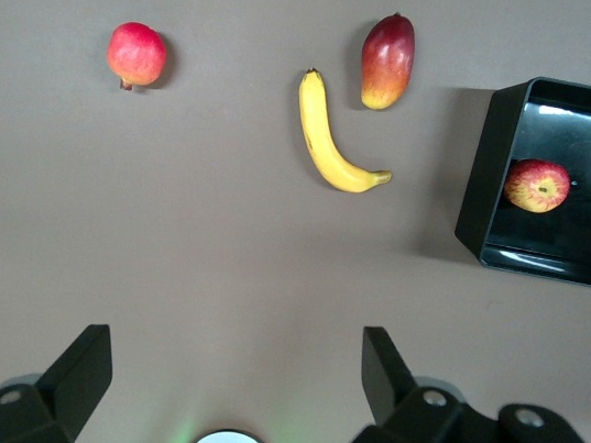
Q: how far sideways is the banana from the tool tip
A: right 0.124 metres
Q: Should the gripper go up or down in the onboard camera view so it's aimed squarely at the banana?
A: up
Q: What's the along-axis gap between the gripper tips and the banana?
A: about 0.429 metres
